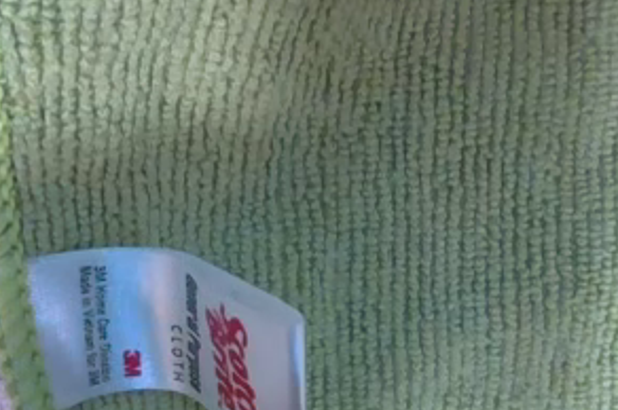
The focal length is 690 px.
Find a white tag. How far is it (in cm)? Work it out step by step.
Location: (172, 349)
Opposite edges: (32, 309), (304, 374)
Span in the image = √((304 − 32)² + (374 − 309)²) = 280 px
Real span ≈ 3.7 cm
Distance = focal length × real span / span in the image = 690 × 3.7 / 280 = 9.1 cm
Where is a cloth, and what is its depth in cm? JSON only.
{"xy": [515, 197], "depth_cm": 9.1}
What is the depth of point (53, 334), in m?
0.093
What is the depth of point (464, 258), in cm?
9.2
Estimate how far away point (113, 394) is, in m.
0.096
